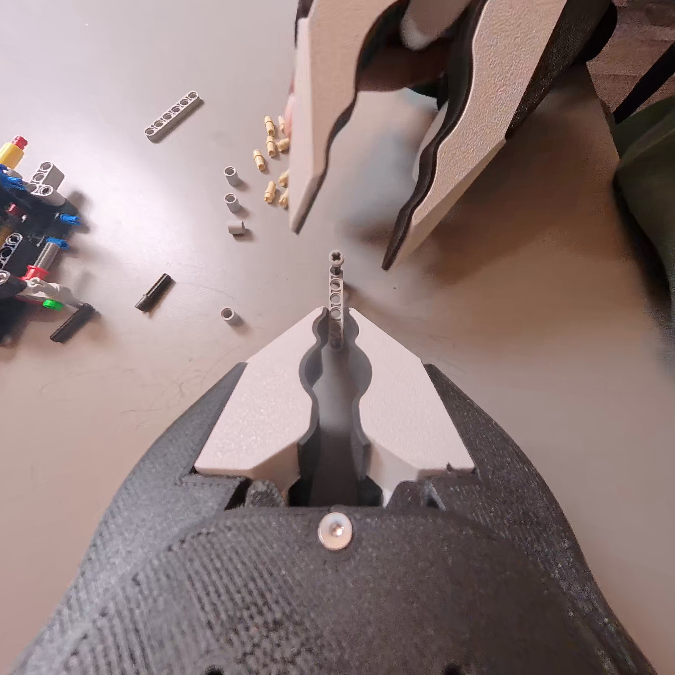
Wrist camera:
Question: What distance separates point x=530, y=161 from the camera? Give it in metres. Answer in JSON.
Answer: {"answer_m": 0.191}

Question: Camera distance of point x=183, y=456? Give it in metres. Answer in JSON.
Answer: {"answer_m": 0.066}

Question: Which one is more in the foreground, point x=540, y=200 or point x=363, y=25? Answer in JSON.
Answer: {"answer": "point x=363, y=25"}

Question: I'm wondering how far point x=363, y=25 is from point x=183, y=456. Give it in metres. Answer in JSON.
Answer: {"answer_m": 0.137}

